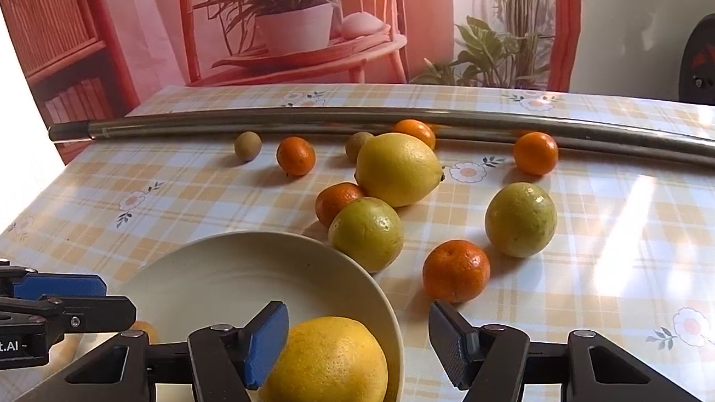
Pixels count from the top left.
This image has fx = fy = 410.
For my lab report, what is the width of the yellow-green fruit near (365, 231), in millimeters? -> roughly 45 mm
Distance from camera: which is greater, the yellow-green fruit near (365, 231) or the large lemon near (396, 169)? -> The large lemon lies farther out.
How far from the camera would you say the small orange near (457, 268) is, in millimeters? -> 224 mm from the camera.
